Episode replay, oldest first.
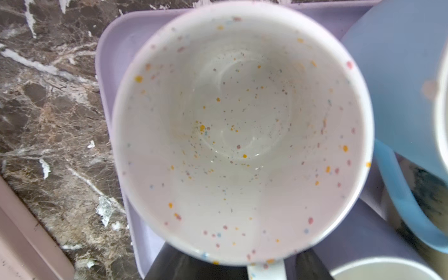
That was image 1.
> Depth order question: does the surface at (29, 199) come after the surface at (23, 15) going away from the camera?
yes
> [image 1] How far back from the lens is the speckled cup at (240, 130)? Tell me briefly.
It's about 15.5 cm away.
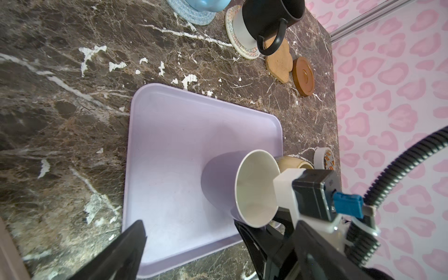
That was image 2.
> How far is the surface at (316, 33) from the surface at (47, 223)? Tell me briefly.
Best guess: 80.4 cm.
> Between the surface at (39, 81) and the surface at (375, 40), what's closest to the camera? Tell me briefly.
The surface at (39, 81) is in front.
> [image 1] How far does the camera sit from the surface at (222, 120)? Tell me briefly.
15.4 cm.
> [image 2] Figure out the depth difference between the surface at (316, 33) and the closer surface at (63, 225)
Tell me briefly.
That's about 41.7 cm.
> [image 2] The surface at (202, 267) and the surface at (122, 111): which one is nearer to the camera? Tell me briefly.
The surface at (122, 111) is nearer the lens.
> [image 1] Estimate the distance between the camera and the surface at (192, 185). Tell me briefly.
The depth is 11.3 cm.
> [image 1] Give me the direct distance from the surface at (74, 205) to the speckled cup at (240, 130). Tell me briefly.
My estimate is 16.0 cm.
